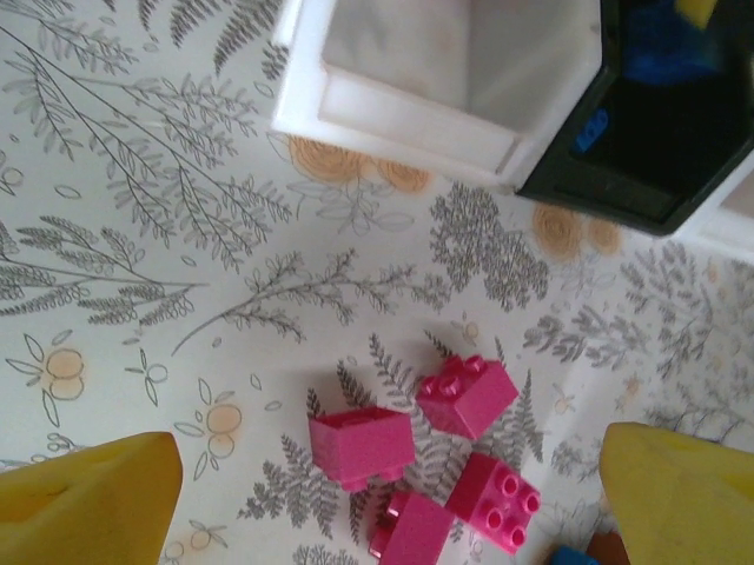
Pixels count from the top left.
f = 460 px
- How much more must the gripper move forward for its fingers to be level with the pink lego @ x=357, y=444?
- 5.7 cm
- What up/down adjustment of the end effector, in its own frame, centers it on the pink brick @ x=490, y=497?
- 10.4 cm down
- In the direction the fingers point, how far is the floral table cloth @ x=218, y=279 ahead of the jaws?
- 9.7 cm
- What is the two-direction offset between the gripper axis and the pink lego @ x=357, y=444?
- 1.1 cm left and 5.5 cm down
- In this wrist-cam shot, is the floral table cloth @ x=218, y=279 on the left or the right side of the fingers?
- left
